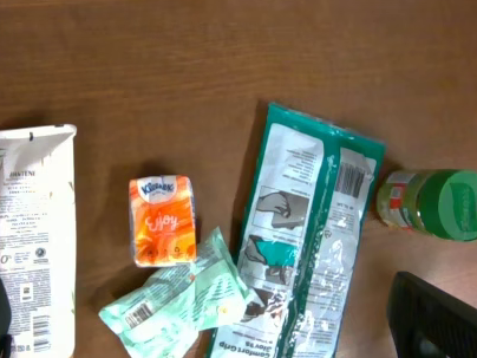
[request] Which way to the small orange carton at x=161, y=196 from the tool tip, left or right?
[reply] Left
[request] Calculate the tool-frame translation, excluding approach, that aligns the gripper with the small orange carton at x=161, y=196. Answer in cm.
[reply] 3.4 centimeters left; 10.3 centimeters down
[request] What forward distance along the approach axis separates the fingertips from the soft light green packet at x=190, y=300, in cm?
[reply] About 17.2 centimeters
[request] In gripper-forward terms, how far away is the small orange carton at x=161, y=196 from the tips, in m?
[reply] About 0.215 meters
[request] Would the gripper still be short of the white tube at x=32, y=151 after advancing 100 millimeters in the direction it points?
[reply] Yes
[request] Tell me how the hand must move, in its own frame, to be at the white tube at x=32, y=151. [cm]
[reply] 13.6 centimeters left; 5.8 centimeters down; 21.0 centimeters forward
